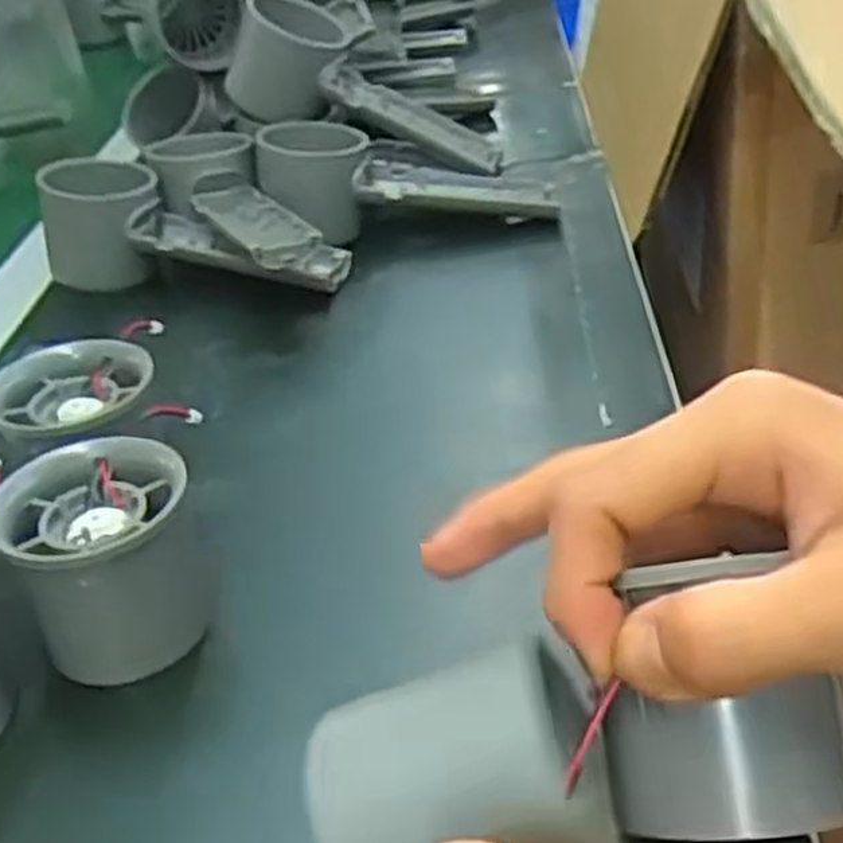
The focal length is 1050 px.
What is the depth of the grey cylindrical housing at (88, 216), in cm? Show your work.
Edge pixels: (96, 157), (96, 292)
Actual size ≈ 7.0 cm
Apparent size = 292 - 157 = 135 px
Distance = focal length × actual size / apparent size = 1050 × 7.0 / 135 = 54.4 cm
